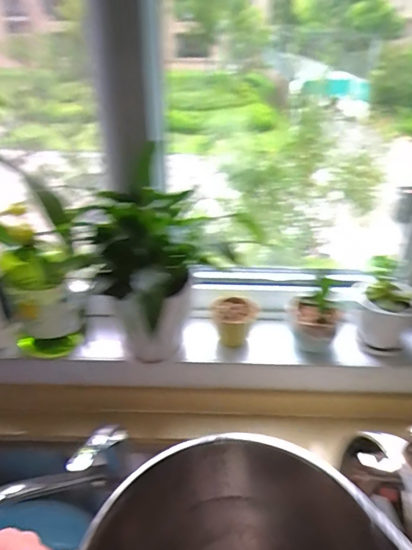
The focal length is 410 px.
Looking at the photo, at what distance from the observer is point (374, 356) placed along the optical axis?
2.454 feet

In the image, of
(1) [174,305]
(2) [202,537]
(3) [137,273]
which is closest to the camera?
(2) [202,537]

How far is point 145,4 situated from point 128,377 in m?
0.608

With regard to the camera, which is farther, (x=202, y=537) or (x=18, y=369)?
(x=18, y=369)

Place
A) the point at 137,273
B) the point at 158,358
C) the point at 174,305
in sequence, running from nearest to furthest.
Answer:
the point at 137,273 → the point at 174,305 → the point at 158,358

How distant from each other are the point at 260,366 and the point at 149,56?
0.564 meters

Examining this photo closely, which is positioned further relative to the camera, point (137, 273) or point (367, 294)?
point (367, 294)

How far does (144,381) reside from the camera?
29.37 inches

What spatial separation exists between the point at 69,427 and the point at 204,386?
0.853 feet

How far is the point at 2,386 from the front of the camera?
75.6 cm

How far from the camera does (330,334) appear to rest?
73.6cm

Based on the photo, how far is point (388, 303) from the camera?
2.359 ft

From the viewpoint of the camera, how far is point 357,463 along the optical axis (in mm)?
519

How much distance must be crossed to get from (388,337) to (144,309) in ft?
1.550

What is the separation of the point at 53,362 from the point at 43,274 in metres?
0.164

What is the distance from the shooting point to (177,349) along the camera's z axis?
0.736 meters

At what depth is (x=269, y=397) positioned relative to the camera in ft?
2.460

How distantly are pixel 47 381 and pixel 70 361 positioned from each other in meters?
0.061

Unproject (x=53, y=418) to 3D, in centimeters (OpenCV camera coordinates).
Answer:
(-28.1, 26.4, 76.2)

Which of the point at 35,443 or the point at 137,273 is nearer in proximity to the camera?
the point at 137,273

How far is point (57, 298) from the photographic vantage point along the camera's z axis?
26.77 inches

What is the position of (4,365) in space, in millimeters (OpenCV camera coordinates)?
(-361, 163, 744)

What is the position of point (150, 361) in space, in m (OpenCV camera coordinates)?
(-0.096, 0.149, 0.714)
